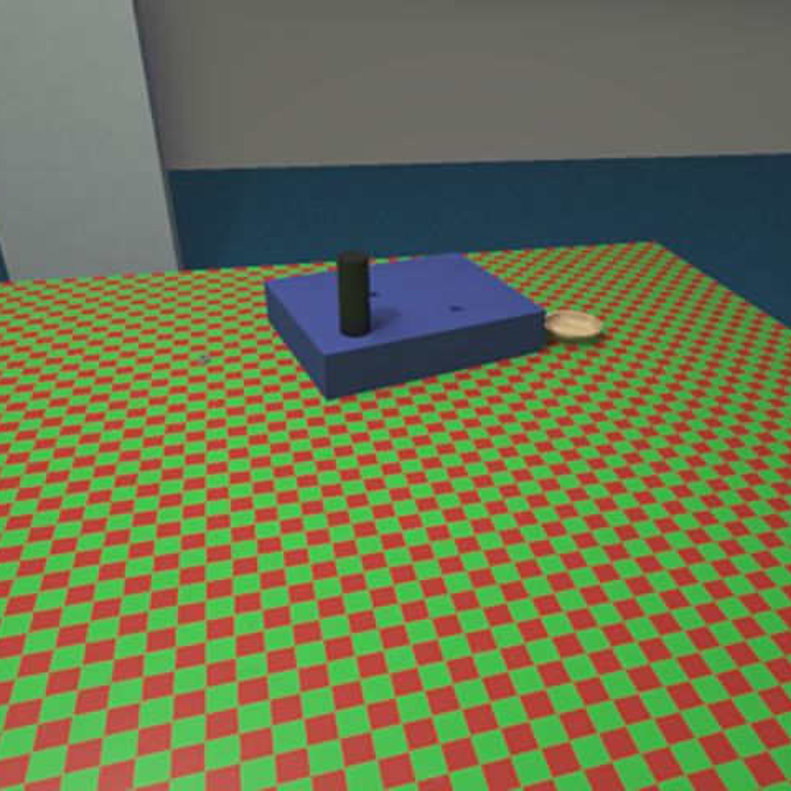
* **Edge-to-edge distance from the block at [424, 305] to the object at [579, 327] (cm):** 1.7 cm
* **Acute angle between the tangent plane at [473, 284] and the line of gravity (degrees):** 90°
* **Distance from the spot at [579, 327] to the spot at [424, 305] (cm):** 17.1 cm
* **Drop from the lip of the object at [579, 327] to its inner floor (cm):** 1.1 cm
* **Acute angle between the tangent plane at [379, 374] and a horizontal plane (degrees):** 90°
